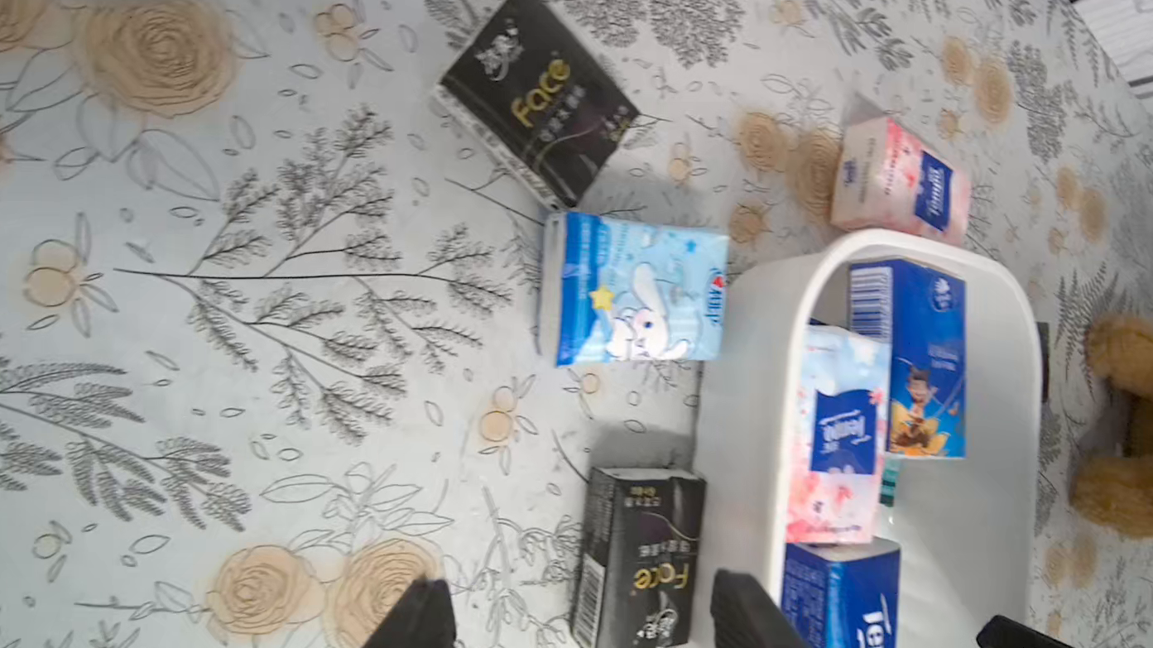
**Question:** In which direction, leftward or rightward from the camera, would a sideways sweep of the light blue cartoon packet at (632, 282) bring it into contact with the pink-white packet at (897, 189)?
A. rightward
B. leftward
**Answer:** A

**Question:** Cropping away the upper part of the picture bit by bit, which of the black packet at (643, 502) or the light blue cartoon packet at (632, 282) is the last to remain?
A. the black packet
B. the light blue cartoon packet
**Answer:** A

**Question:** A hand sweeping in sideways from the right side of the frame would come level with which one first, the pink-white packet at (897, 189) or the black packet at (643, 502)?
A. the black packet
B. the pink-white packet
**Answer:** B

